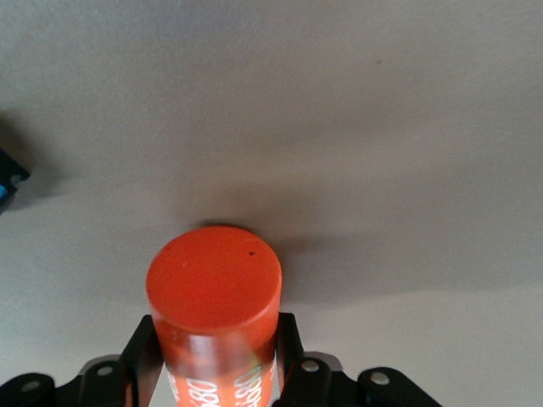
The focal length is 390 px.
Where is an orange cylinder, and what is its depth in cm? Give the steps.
Pixel: (213, 314)
Edge pixels: (154, 324), (277, 324)
Size in the image = 277 − 154 = 123 px
Real size ≈ 4.0 cm
Distance = focal length × real size / size in the image = 390 × 4.0 / 123 = 12.7 cm
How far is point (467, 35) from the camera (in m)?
0.096
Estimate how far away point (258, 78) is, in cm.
11.0
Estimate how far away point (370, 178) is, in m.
0.125
